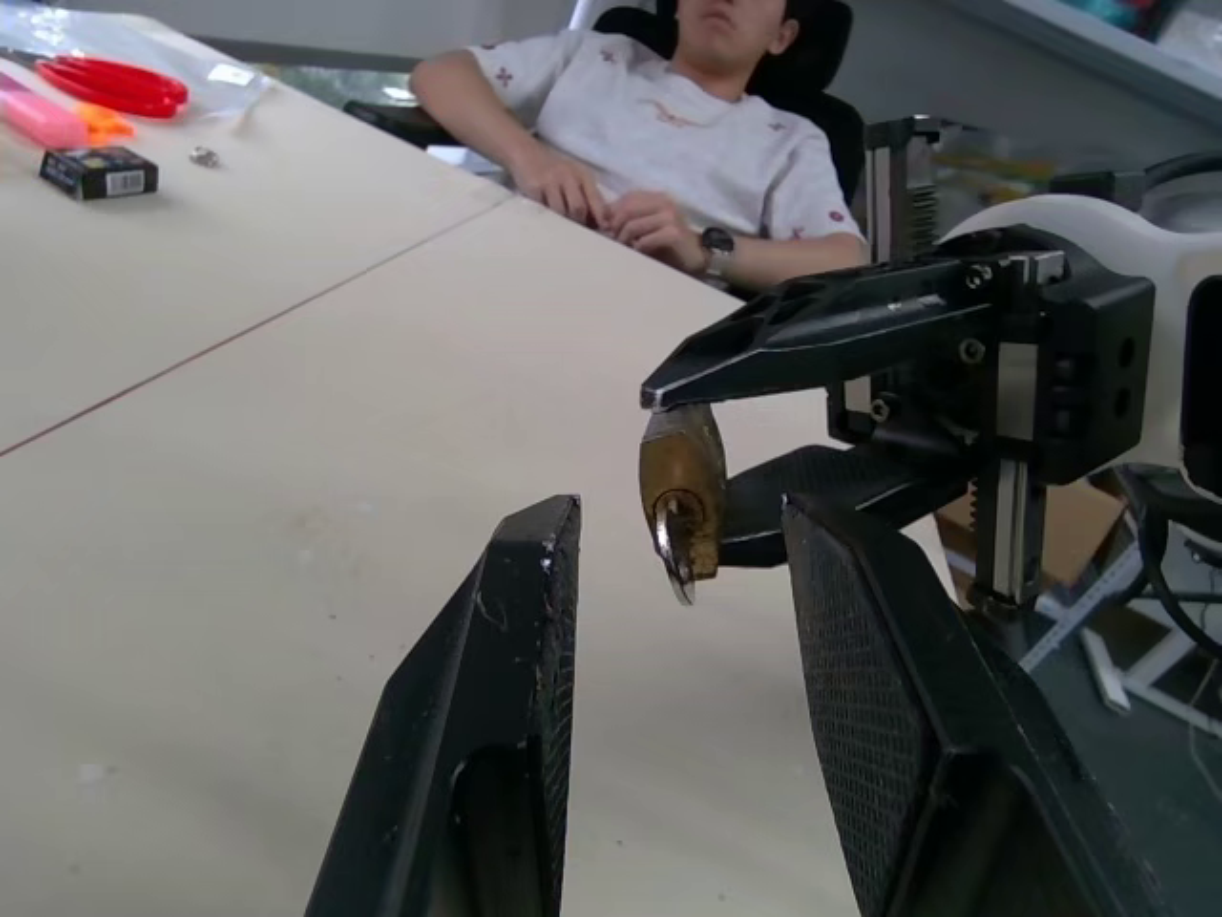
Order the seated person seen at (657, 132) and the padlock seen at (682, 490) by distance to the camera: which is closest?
That's the padlock.
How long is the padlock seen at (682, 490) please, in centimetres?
Around 2.7 cm long.
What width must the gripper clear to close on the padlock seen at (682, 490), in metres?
I'd put it at 0.013 m.
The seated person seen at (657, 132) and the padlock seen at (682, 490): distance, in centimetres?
approx 96.5 cm
